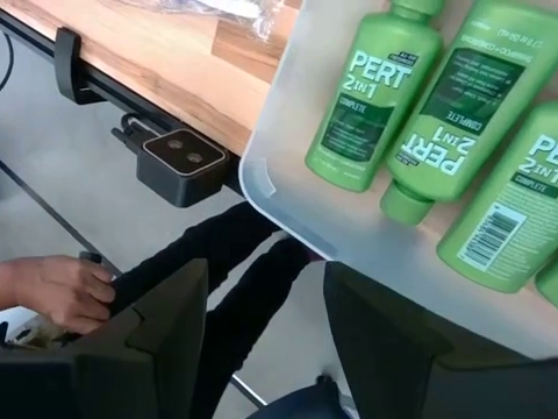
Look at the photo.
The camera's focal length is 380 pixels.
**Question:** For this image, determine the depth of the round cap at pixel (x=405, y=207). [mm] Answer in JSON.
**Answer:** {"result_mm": 184}

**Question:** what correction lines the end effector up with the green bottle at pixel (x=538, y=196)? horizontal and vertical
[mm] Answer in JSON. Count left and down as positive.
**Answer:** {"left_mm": -111, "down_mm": -9}

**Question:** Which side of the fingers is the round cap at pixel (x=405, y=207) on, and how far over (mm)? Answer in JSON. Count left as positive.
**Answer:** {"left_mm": -74}

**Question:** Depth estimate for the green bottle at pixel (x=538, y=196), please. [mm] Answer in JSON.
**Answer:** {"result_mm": 148}

